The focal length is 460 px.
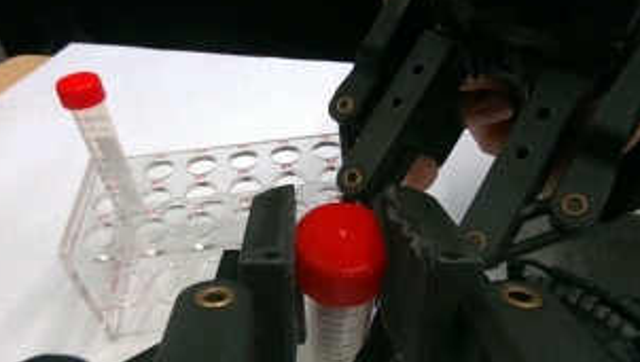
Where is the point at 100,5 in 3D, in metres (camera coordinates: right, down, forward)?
(-0.588, -0.470, 1.228)

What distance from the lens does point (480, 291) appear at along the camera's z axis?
7.2 centimetres

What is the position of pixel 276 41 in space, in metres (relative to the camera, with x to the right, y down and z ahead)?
(-0.103, -0.326, 1.095)

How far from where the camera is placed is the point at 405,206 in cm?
9.0

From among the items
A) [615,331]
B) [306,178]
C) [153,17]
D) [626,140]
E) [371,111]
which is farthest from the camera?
[153,17]

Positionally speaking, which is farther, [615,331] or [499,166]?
[615,331]

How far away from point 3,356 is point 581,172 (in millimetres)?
293

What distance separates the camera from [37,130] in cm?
42.4

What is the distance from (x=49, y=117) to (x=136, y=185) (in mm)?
260

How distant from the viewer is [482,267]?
0.071m

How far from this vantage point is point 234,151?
269 mm

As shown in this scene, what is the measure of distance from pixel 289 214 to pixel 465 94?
100 mm

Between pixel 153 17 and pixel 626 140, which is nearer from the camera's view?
pixel 626 140

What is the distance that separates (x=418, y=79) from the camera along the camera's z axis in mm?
126

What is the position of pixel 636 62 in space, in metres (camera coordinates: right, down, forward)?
(0.065, -0.024, 0.100)

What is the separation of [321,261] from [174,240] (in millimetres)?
145

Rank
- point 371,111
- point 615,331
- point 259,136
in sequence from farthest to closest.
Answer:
point 259,136
point 615,331
point 371,111

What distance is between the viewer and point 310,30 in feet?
3.439

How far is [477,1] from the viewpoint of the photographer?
0.382 ft

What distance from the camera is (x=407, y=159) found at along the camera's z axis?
13.8 cm

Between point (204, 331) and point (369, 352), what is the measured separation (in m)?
0.063

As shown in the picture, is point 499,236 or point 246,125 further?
point 246,125

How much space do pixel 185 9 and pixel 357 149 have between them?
1158 mm
